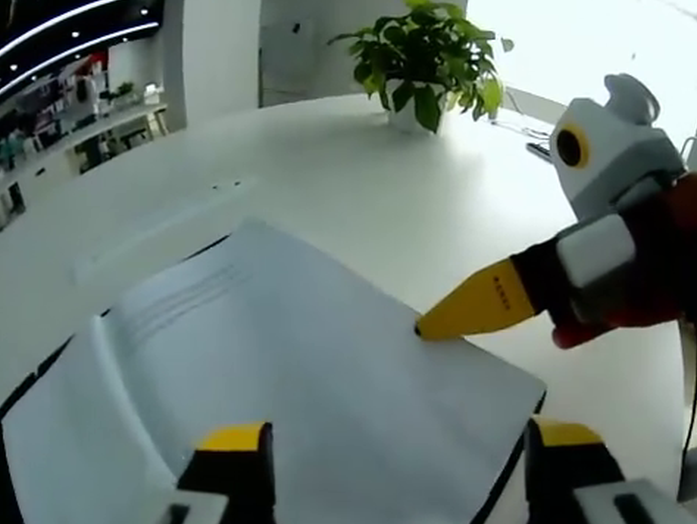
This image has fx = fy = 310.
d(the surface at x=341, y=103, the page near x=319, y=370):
106.6 cm.
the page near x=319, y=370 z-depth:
18.1 cm.
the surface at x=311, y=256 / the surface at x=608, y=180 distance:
23.7 cm.
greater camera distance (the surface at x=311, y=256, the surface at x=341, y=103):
The surface at x=341, y=103.
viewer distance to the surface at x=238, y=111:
250.4 cm.
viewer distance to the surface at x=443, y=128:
76.0 cm.
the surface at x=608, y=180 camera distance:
11.6 cm.
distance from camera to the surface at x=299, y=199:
38.1 cm.
